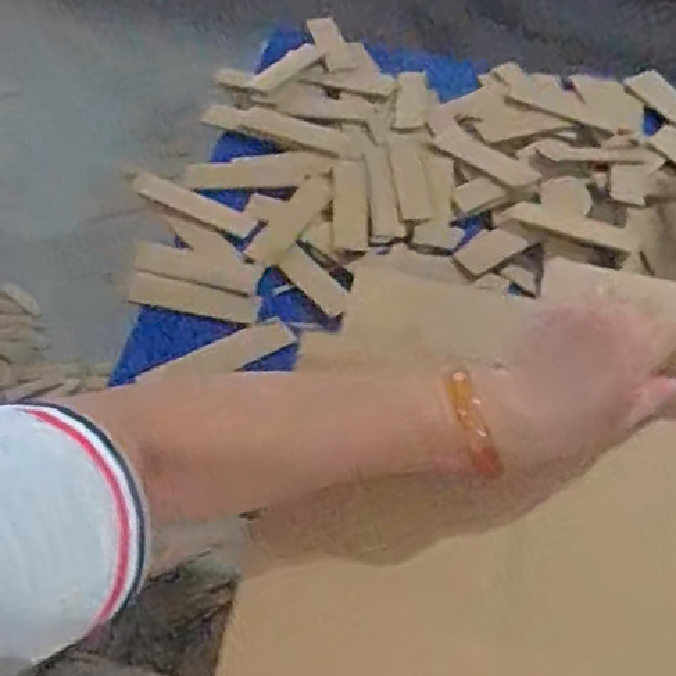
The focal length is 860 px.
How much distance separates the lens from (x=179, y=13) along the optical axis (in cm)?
172.4

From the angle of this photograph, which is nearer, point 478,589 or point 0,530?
point 0,530

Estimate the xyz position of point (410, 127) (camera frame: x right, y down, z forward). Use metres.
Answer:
(0.087, -0.251, 1.021)

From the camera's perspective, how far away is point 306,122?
41.50 inches

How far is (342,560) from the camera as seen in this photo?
0.45 meters

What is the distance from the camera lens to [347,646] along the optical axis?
0.45 meters

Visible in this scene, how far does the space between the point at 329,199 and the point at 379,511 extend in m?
0.59

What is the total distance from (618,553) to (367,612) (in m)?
0.14

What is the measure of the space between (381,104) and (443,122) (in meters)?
0.08

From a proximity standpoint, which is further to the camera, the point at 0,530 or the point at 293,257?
the point at 293,257

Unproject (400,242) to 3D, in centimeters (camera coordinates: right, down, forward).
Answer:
(7.0, -10.5, 94.0)

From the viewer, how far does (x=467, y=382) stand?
44.1 centimetres

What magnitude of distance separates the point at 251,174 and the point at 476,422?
609 millimetres

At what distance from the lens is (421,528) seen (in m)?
0.45

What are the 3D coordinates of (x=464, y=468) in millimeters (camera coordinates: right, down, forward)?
(67, 69, 449)

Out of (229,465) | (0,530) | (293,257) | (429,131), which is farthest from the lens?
(429,131)

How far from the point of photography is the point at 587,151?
101.8 centimetres

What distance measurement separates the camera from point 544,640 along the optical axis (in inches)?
17.80

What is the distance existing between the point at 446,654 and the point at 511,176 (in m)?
0.65

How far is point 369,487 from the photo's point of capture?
0.44 m

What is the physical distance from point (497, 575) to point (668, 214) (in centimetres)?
64.2

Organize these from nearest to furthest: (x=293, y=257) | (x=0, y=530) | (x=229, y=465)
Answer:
1. (x=0, y=530)
2. (x=229, y=465)
3. (x=293, y=257)

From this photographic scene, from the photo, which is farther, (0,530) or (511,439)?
(511,439)
